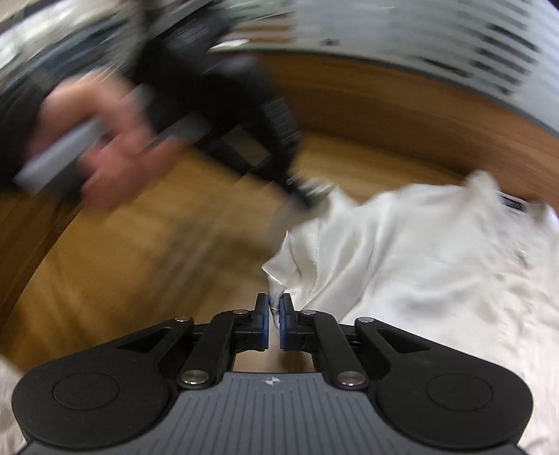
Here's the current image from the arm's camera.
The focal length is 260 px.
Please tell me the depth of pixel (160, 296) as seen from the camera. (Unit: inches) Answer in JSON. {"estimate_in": 9.6}
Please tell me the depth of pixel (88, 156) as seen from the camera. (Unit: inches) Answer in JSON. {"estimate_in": 5.0}
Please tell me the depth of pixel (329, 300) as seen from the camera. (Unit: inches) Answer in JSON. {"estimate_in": 8.4}
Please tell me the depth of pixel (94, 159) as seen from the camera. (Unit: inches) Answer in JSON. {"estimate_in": 5.0}
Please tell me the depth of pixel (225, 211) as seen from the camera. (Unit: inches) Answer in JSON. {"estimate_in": 11.9}
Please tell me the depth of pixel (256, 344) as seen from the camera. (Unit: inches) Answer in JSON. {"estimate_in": 3.6}
